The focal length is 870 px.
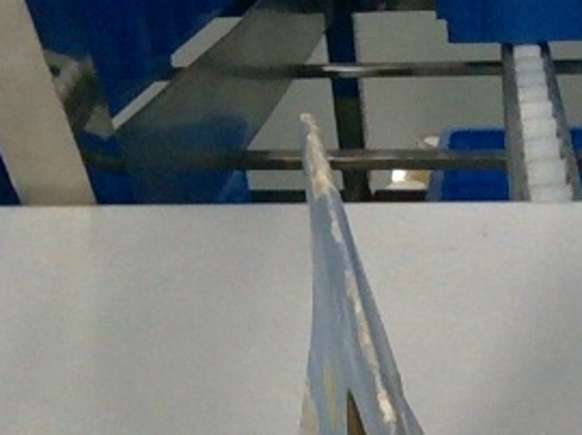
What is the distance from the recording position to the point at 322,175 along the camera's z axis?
0.151 m

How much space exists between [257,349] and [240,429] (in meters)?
0.037

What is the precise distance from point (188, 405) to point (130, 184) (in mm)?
158

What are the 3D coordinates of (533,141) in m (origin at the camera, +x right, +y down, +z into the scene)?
(0.156, -0.049, 0.555)

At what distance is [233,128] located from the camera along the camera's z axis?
0.672 meters

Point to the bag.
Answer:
(337, 341)

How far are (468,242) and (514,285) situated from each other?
0.031 metres

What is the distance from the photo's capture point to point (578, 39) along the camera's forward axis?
2.435ft

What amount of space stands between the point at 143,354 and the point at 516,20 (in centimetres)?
53.5

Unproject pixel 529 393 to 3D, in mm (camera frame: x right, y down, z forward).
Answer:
(80, 59, 282)

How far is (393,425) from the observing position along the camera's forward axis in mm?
94

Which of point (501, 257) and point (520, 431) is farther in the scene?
point (501, 257)

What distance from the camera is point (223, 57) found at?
0.647 m

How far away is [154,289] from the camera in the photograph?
0.353m

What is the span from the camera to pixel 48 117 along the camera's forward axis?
0.383 metres

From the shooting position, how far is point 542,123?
0.577 metres

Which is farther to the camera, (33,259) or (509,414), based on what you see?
(33,259)
